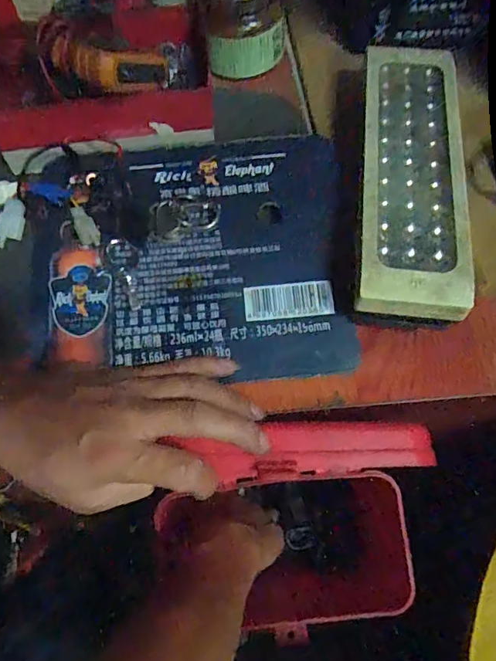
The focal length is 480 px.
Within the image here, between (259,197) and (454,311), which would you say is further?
(259,197)

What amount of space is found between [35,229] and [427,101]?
0.315 metres

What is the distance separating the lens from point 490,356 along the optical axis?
33.4 cm

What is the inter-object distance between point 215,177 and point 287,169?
0.055 meters

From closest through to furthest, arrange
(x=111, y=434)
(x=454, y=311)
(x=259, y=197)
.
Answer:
(x=111, y=434)
(x=454, y=311)
(x=259, y=197)

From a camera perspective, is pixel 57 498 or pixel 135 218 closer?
pixel 57 498

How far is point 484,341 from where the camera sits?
0.338 metres

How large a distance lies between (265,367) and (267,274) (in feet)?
0.225

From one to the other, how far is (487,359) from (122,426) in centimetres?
24.9

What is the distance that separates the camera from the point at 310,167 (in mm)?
367

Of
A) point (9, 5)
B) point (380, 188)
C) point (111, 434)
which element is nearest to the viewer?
point (111, 434)

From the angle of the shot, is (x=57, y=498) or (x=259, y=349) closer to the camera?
(x=57, y=498)

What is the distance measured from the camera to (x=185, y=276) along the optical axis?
1.138ft

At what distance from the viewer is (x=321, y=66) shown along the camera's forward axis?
1.497 ft

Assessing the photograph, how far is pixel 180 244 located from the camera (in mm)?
352

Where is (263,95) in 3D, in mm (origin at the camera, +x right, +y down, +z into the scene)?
(15, -231, 469)

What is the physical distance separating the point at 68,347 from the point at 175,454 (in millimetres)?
124

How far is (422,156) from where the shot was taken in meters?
0.343

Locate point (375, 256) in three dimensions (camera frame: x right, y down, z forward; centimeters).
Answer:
(8.2, -4.7, 30.5)

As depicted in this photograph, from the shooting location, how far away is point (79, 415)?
10.88 inches

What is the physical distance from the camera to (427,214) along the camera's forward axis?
0.321 meters

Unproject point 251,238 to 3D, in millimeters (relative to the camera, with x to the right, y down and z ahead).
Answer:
(3, -68, 353)

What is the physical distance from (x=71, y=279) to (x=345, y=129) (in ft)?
0.782
